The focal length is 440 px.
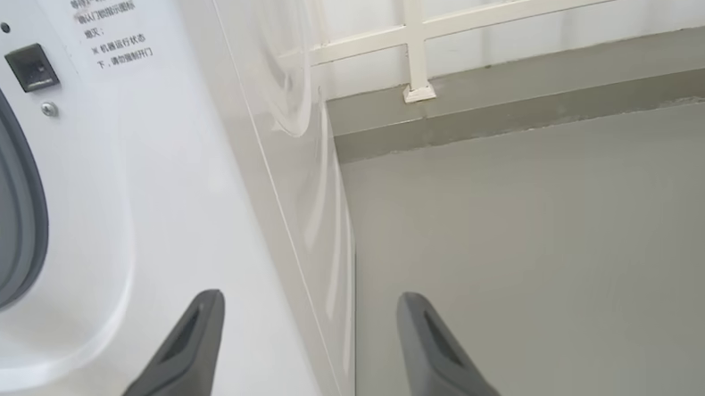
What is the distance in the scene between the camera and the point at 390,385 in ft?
1.644

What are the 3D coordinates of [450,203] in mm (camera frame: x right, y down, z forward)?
(161, 11, 759)

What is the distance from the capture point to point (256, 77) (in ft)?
0.885

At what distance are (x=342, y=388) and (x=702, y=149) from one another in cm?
70.0

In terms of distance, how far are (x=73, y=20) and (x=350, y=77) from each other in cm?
80.8

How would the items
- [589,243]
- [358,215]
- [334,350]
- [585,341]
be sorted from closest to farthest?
[334,350] → [585,341] → [589,243] → [358,215]

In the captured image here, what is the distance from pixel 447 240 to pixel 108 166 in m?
0.544

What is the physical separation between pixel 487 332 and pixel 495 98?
0.510 m

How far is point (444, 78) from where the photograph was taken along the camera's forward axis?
1005mm

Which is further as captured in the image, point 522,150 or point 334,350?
point 522,150

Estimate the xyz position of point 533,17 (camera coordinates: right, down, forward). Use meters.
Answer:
(0.351, -0.353, 0.928)

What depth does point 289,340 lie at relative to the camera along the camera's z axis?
28.3cm

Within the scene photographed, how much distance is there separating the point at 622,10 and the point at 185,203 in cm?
101.0

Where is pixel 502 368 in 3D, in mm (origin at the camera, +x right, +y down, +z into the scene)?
(166, 190, 495)

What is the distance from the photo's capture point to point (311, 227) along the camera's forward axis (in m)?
0.377

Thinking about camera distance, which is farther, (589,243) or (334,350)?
(589,243)

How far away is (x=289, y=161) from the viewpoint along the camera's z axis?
0.328 meters

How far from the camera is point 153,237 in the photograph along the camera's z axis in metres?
0.237

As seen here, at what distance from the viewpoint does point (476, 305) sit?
57.6cm

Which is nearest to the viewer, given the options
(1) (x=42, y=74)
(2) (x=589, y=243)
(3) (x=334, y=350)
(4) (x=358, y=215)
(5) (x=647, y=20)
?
(1) (x=42, y=74)

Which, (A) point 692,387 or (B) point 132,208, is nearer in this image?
(B) point 132,208

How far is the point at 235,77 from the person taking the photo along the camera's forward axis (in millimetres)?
232

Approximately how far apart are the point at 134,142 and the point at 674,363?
1.785ft
